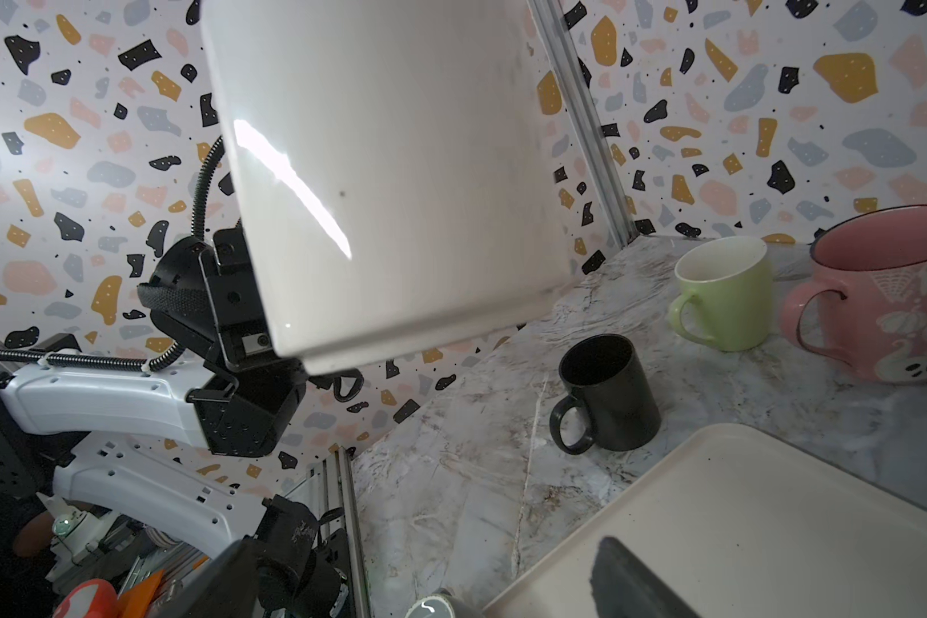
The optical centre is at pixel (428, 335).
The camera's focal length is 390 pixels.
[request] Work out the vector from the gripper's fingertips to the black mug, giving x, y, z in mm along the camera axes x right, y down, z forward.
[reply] [212, 27, 310]
